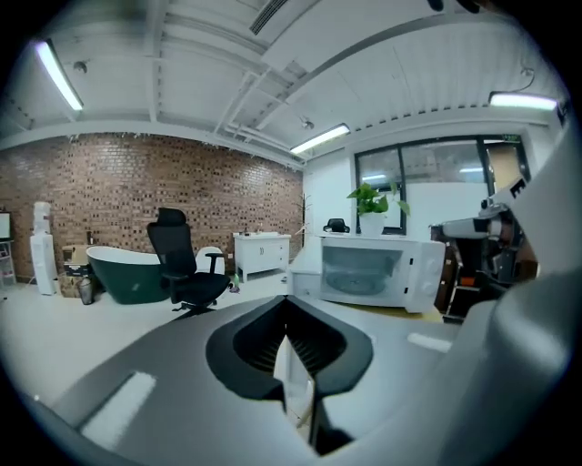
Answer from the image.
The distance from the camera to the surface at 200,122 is 1.89 m.
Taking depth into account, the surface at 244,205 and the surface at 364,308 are 2.56 m apart.
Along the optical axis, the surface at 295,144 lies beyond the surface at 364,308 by 2.46 m.
